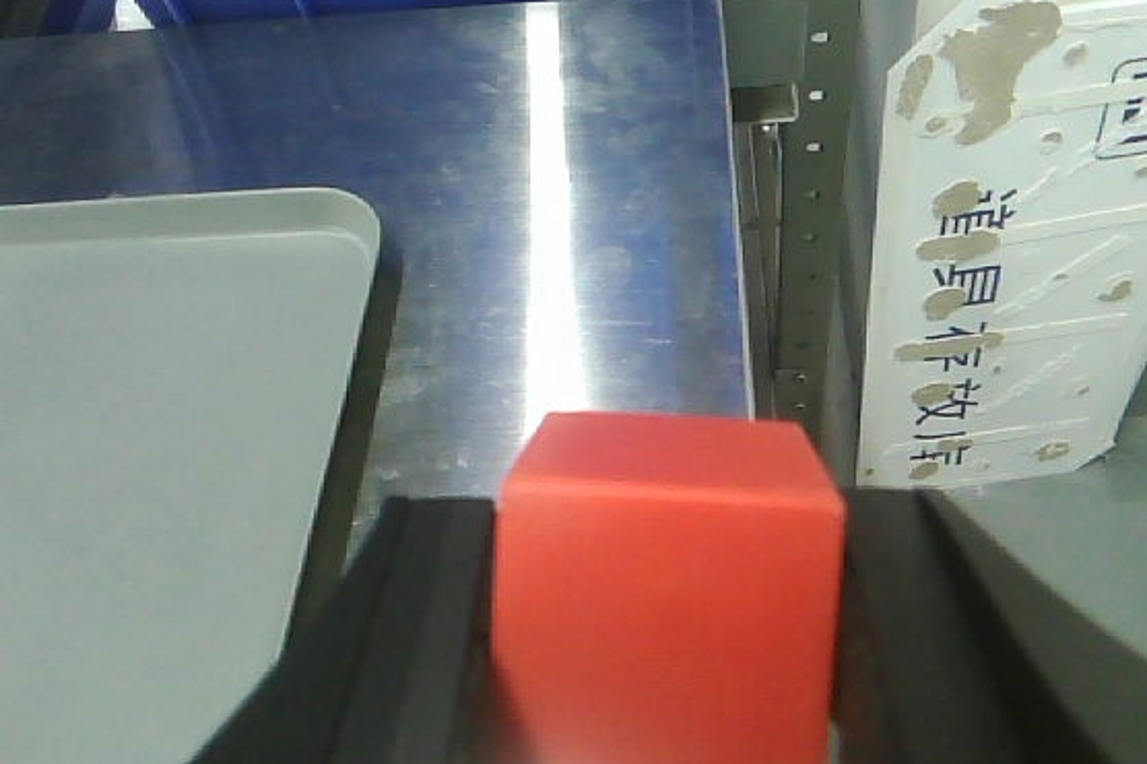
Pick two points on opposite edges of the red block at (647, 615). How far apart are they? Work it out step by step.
Actual size ≈ 3.1 cm
Edge pixels: (493, 609), (833, 623)
Apparent size = √((833 - 493)² + (623 - 609)²) = 340 px
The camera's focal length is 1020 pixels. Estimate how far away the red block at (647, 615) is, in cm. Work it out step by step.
Depth = focal length · actual size / apparent size = 1020 · 3.1 / 340 = 9.3 cm
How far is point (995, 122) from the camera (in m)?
0.81
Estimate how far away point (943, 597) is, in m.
0.09
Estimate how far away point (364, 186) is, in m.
0.43
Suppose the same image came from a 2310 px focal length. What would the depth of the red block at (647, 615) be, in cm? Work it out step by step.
Depth = focal length · actual size / apparent size = 2310 · 3.1 / 340 = 21.1 cm
